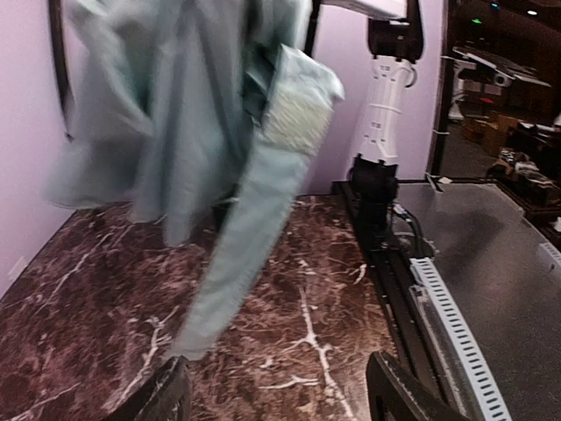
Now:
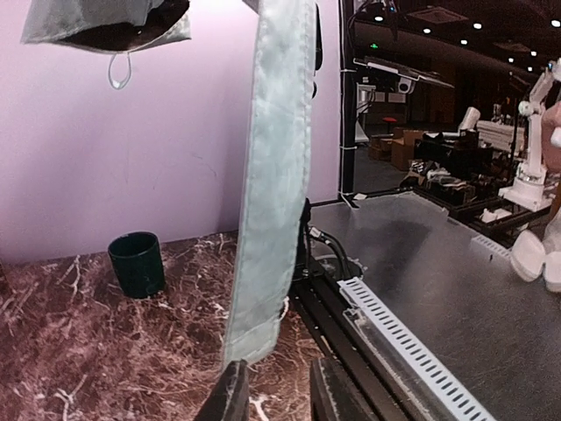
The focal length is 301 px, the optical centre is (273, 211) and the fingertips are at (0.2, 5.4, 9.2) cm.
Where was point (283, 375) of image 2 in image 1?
[348, 332]
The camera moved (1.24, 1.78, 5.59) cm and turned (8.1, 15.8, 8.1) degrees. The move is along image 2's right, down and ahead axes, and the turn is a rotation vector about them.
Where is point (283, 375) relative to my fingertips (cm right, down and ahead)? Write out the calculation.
In image 1: (348, 332)
Lens distortion: too large to triangulate
Depth by eye ≈ 32.1 cm
Right of the camera ≈ 1.2 cm
Down from the camera ≈ 19.5 cm
Offset = (right, down, depth) − fingertips = (1.2, 19.5, 32.1) − (0.2, 5.4, 9.2) = (1.0, 14.1, 22.9) cm
If I closed now, would that point be between the fingertips? no
